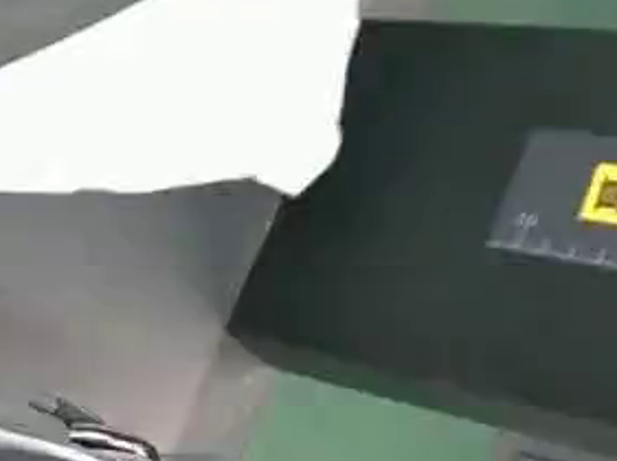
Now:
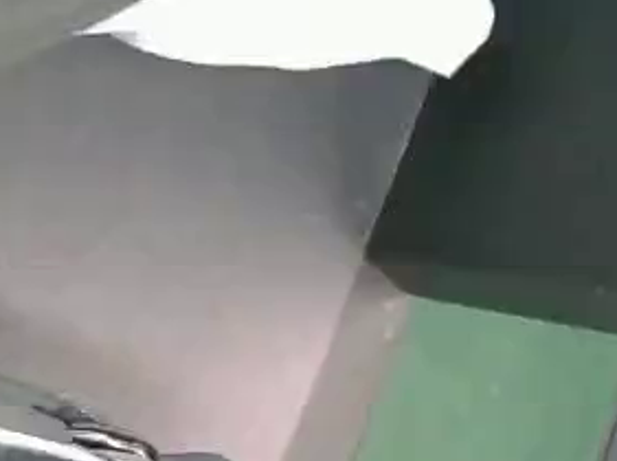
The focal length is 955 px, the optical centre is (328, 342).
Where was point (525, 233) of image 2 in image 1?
[375, 322]
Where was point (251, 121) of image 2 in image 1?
[109, 213]
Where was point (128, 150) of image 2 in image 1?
out of view
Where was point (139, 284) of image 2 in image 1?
out of view
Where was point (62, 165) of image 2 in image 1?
out of view
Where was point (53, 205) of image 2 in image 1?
out of view
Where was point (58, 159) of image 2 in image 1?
out of view
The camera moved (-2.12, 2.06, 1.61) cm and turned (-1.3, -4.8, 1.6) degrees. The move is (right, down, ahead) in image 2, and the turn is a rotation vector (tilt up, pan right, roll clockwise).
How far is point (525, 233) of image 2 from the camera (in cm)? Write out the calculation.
Same point in image 1: (375, 322)
Lens distortion: small
With the camera's turn undone = (375, 322) rotated by (1.3, 4.8, -1.6) degrees = (455, 298)
Shift in x = 455 - 525 = -70 px
Pixels from centre = 455 - 328 = 127 px
Depth = (focal length * move right - pixels from centre * move ahead) / shift = (955 * (-2.12) - 127 * 1.61) / (-70) = (-2024.6 - 204.47) / (-70) = -2229.07 / (-70) = 31.8 cm
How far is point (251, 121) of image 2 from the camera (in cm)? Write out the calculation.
Same point in image 1: (109, 213)
Lens distortion: small
With the camera's turn undone = (109, 213) rotated by (1.3, 4.8, -1.6) degrees = (187, 198)
Shift in y = 198 - 121 = 77 px
Pixels from centre = 198 - 342 = -144 px
Depth = (focal length * move down - pixels from centre * move ahead) / shift = (955 * 2.06 - (-144) * 1.61) / 77 = (1967.3 - (-231.84)) / 77 = 2199.14 / 77 = 28.6 cm
